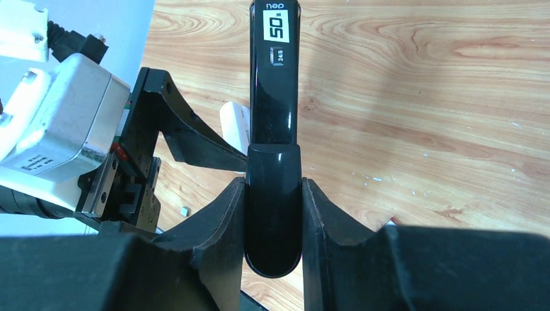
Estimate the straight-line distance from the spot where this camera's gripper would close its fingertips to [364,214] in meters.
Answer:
0.20

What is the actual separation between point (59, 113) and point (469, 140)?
12.12 inches

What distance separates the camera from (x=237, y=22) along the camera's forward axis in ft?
1.43

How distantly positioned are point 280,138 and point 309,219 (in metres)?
0.05

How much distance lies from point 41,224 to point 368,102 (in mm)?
679

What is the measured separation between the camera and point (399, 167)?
0.29 metres

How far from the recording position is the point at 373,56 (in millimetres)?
315

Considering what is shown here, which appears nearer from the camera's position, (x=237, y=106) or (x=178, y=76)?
(x=237, y=106)

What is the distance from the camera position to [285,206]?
0.13 m

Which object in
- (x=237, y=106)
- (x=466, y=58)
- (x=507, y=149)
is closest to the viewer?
(x=507, y=149)

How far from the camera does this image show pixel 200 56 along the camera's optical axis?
47.7 cm

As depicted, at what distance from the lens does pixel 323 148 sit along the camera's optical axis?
34.1 cm

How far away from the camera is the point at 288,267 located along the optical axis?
132 millimetres

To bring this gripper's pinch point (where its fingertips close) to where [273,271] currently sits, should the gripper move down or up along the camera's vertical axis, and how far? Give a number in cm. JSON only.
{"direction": "down", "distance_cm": 3.8}

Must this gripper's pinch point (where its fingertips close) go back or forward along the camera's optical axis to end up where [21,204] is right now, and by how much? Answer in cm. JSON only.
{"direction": "forward", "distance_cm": 2.0}

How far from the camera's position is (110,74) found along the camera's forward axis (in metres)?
0.12

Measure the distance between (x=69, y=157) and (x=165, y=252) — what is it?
88 mm

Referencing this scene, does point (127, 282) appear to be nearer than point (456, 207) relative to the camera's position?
Yes

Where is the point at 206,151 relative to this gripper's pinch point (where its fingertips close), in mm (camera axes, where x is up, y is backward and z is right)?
(20, -83, -49)

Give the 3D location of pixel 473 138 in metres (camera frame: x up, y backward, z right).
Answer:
(0.015, -0.259, 0.189)

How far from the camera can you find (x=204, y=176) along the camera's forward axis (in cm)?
45.1

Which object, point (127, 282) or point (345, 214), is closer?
point (127, 282)

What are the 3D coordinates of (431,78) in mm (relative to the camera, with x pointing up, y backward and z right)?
(77, -281, 162)

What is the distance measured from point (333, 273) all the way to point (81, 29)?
65.8 cm

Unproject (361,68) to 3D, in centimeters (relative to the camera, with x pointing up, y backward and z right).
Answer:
(9.9, -32.2, 10.4)

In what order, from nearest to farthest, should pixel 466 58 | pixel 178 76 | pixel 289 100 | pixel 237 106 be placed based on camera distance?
pixel 289 100 → pixel 466 58 → pixel 237 106 → pixel 178 76

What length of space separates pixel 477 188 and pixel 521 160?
0.04m
